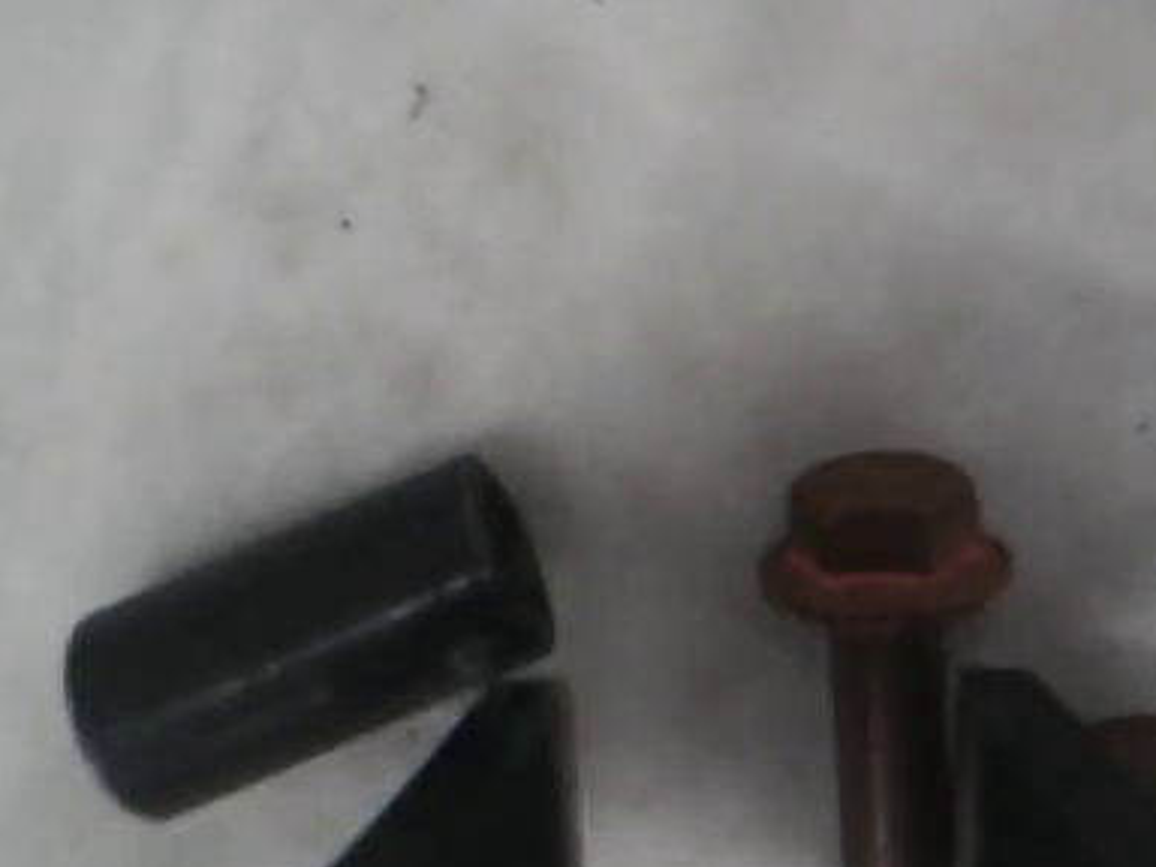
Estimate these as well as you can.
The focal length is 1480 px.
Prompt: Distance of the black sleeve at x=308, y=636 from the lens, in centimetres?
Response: 11.0 cm

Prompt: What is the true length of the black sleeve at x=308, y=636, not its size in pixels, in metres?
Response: 0.035 m

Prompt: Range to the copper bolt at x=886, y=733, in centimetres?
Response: 11.8 cm

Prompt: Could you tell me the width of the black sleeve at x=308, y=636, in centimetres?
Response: 1.6 cm

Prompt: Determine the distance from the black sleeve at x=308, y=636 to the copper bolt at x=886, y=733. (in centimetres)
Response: 4.5 cm

